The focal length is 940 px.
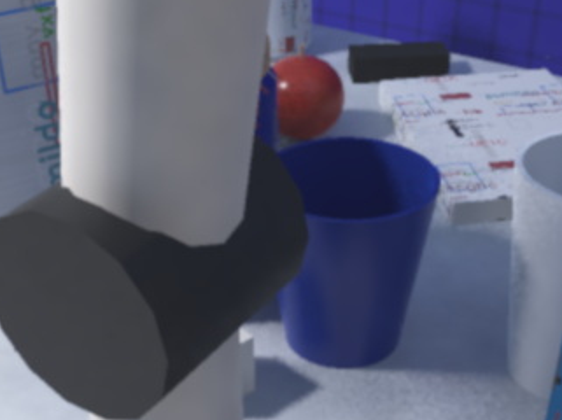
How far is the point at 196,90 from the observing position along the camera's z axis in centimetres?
23.1

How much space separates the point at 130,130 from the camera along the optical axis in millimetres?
236

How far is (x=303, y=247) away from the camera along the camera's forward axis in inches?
11.93

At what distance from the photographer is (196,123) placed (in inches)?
9.32

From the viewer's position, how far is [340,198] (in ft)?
1.59

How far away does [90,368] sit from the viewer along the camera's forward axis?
0.27 meters
